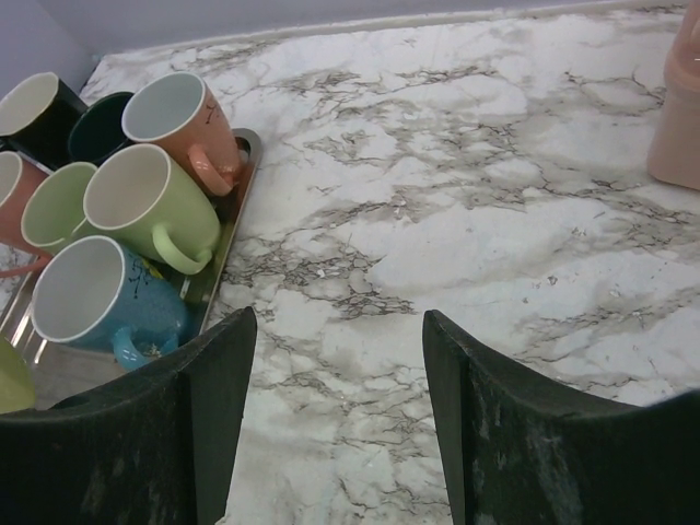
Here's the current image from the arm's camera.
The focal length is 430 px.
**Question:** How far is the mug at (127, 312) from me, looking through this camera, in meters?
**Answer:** 0.30

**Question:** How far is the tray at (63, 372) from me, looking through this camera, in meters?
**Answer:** 0.41

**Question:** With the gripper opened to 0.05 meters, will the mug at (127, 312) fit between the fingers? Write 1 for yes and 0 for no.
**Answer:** 0

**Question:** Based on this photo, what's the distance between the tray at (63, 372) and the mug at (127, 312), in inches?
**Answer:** 7

